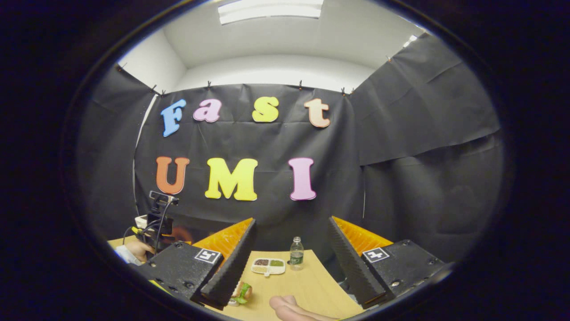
### is point (285,65) more distant from the lens than point (323,123)
Yes.

### is point (266,72) more distant from the lens than point (184,105)
Yes.

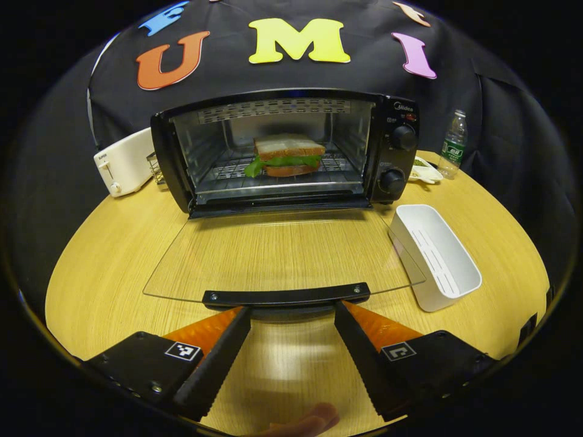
### is point (161,184) more distant from the lens than point (396,105)
Yes.

### is point (444,274) more distant from the lens than point (139,243)
No.

